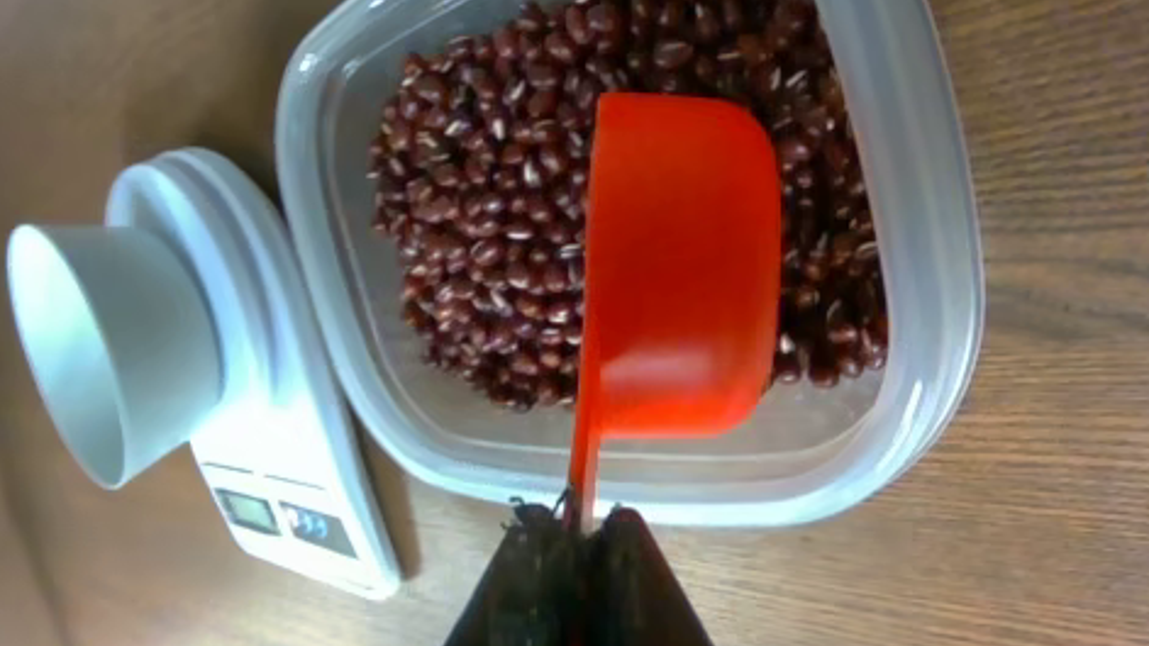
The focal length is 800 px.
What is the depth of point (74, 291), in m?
0.377
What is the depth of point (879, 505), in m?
0.202
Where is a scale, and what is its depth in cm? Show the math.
Location: (276, 454)
Edge pixels: (169, 152), (330, 583)
Span in the image = sqrt((330 - 169)^2 + (583 - 152)^2) = 460 px
True span: about 22.1 cm
Distance = focal length * true span / span in the image = 800 * 22.1 / 460 = 38.4 cm
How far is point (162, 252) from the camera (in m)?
0.340
